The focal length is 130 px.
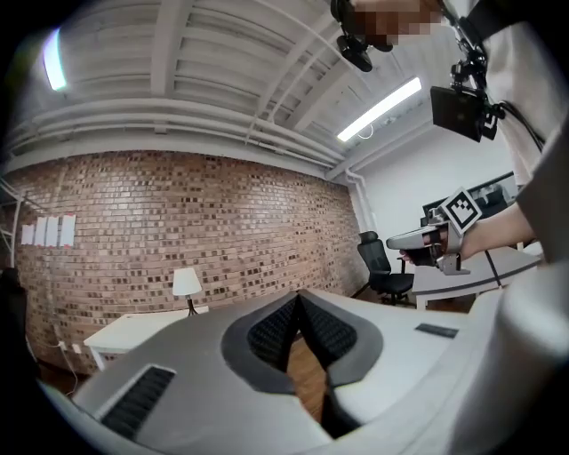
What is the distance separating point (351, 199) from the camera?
2906 mm

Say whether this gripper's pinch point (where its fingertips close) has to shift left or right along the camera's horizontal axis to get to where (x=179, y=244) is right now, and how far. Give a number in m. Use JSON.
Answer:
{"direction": "left", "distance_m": 0.991}

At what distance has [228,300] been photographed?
1079 millimetres

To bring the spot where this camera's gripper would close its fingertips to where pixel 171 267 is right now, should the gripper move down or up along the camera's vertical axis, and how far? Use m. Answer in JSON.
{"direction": "down", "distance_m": 0.315}

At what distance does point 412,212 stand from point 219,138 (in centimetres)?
317.8

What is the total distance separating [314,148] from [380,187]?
1.489 m

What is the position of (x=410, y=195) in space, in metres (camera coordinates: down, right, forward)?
(-0.515, 2.078, 1.874)

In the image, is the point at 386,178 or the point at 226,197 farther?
the point at 386,178

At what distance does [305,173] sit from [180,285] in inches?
85.71

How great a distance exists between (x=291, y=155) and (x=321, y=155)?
1.620ft

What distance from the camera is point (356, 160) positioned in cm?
201.6

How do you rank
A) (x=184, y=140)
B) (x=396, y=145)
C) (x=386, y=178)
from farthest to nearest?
(x=386, y=178)
(x=396, y=145)
(x=184, y=140)

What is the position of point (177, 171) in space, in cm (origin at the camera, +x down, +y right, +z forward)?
(-54.1, -115.8, 106.3)

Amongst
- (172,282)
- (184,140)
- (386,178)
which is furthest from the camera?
(386,178)

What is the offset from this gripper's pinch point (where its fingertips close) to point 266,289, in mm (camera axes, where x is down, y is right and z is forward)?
(636, -277, 1215)

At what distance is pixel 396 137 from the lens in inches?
56.68

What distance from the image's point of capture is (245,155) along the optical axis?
61.81 inches

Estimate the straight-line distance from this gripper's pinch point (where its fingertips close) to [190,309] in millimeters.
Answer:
1090

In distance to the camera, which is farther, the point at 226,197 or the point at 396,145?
the point at 396,145

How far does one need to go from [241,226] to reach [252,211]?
22.7cm

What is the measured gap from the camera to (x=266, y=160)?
1.753 m

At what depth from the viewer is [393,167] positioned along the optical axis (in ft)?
6.721

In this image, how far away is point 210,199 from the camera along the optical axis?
122.0 centimetres

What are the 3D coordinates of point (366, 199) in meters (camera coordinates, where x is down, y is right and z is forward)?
(-0.490, 1.473, 2.421)

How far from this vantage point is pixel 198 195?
1159 millimetres

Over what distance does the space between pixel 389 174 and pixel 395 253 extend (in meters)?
1.498

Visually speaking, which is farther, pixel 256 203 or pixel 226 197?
pixel 256 203
